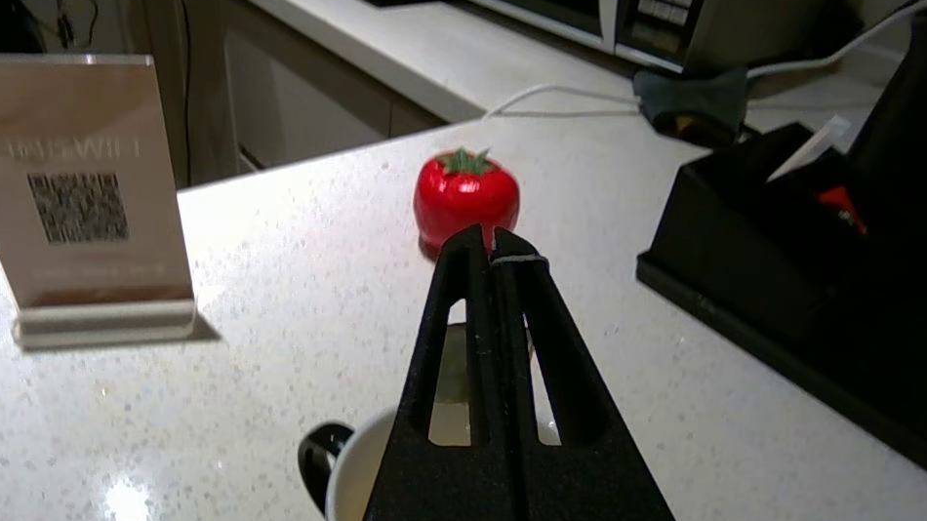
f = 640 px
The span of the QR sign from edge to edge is forty-four millimetres.
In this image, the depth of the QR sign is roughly three hundred forty-three millimetres.
